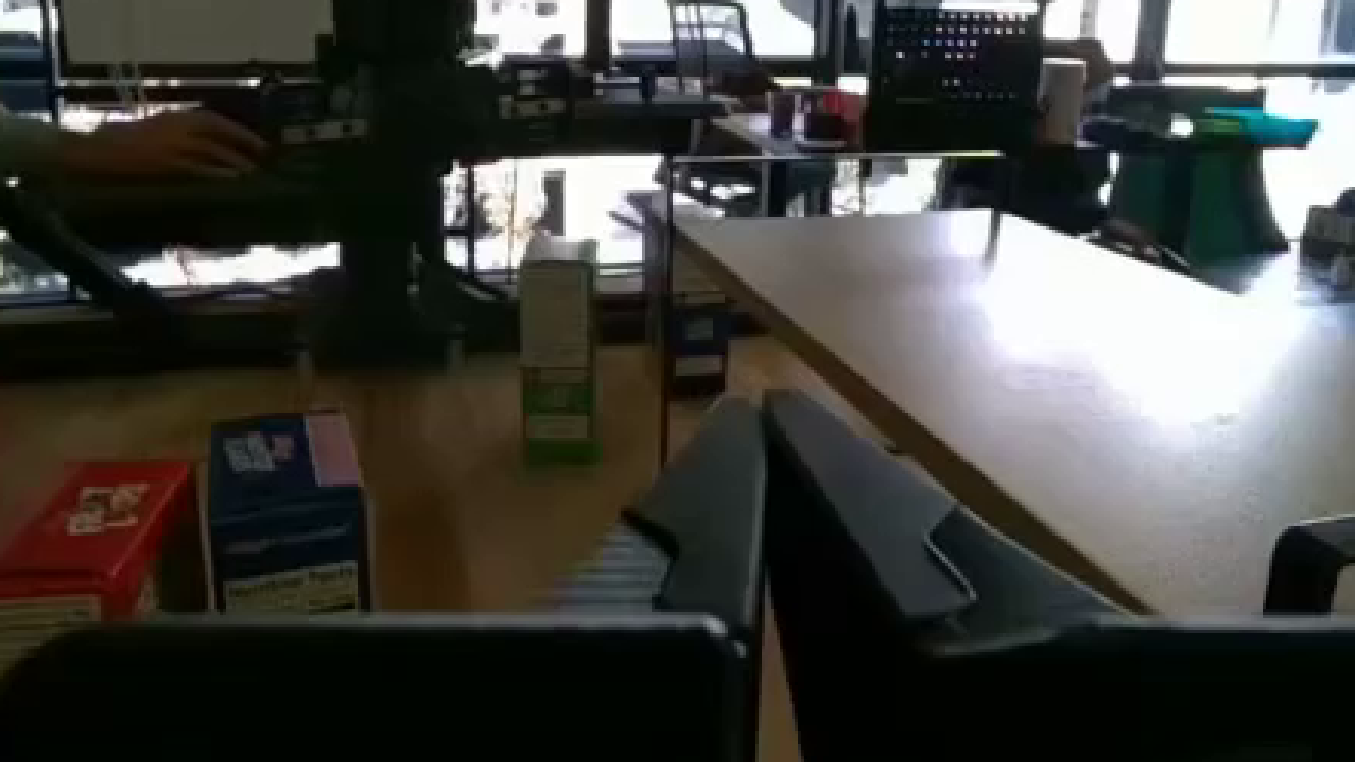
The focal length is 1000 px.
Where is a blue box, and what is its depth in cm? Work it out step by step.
Pixel: (289, 494)
Edges: (210, 521), (366, 508)
Apparent size = √((366 − 210)² + (521 − 508)²) = 157 px
Actual size ≈ 4.1 cm
Depth = focal length × actual size ÷ apparent size = 1000 × 4.1 ÷ 157 = 26.1 cm
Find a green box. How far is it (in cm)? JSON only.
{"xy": [561, 258], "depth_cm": 56.0}
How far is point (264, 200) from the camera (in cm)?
102.2
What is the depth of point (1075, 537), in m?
0.216
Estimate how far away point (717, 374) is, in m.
0.687
